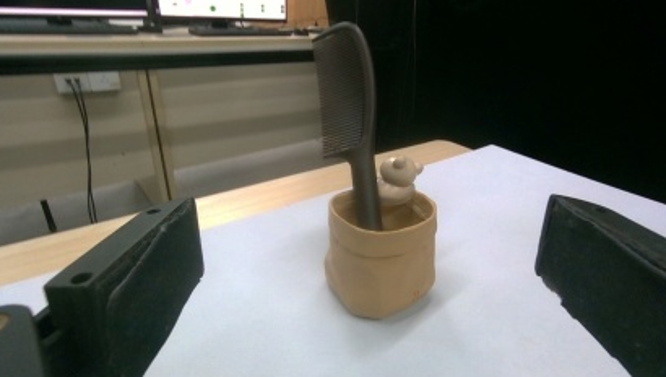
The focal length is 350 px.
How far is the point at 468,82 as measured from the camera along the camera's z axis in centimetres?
113.8

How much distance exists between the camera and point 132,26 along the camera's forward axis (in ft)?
4.37

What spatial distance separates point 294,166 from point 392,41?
897 mm

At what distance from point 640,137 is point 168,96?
137.7cm

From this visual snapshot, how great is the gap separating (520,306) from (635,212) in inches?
10.43

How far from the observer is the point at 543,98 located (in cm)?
92.6

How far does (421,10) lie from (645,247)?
133.4cm

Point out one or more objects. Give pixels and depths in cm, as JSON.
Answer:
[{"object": "tan bag-shaped cup", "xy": [382, 252], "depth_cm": 22.2}, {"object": "dark brown comb", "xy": [350, 106], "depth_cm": 26.1}]

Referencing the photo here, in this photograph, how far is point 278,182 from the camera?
18.88 inches

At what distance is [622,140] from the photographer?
2.584 ft

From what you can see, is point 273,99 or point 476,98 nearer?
point 476,98

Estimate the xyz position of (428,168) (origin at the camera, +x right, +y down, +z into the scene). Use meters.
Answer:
(0.134, -0.029, 0.498)

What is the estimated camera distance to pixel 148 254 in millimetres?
68

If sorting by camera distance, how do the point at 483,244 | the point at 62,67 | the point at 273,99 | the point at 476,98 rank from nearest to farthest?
the point at 483,244 → the point at 62,67 → the point at 476,98 → the point at 273,99

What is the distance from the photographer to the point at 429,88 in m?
1.29

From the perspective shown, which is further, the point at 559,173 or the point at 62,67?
the point at 62,67

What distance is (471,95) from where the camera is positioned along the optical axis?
3.721 feet

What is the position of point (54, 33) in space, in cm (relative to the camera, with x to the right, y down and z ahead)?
(-93.5, -52.1, 116.2)
